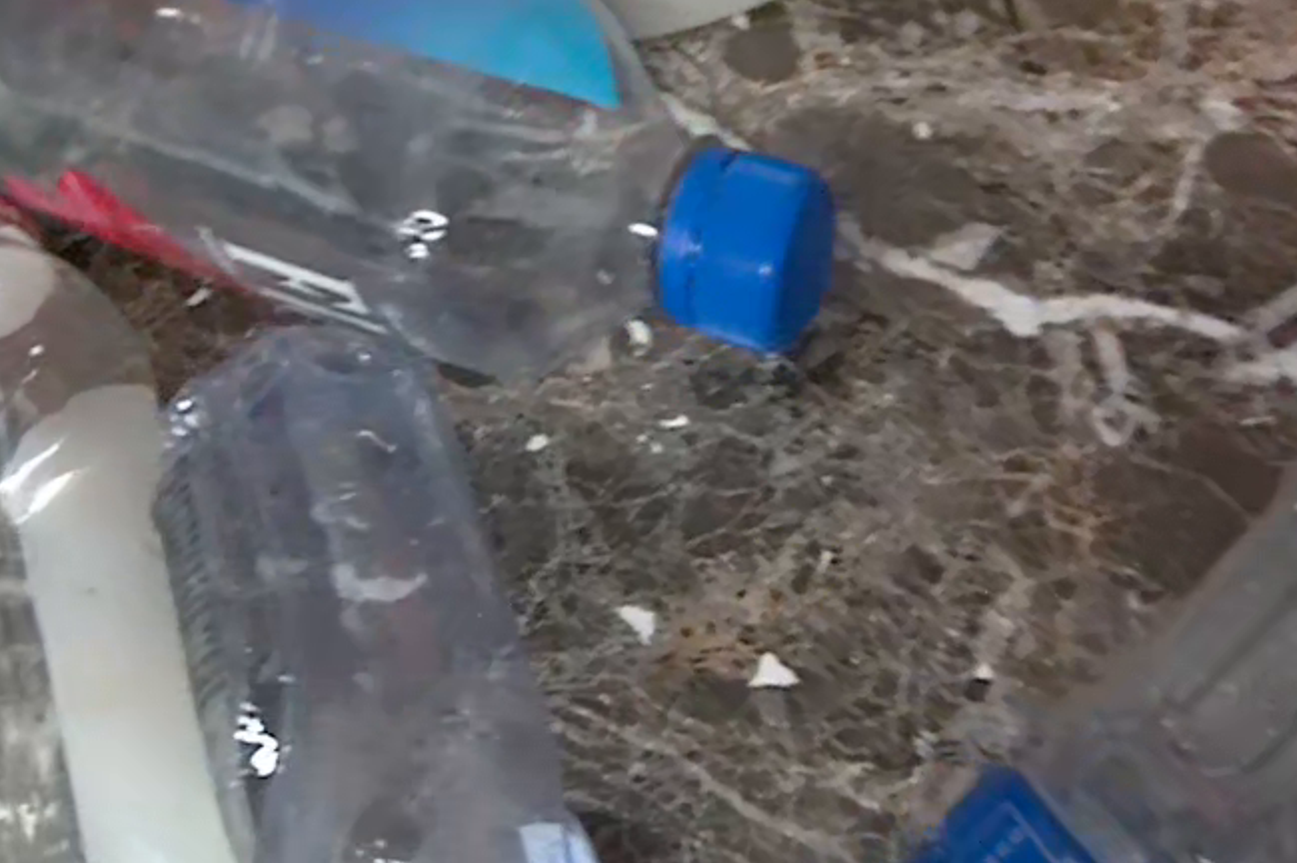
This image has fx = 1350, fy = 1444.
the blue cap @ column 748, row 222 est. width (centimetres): 3
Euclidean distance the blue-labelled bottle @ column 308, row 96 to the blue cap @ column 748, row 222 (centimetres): 8
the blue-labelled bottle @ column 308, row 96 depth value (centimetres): 22
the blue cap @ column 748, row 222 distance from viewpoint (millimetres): 217
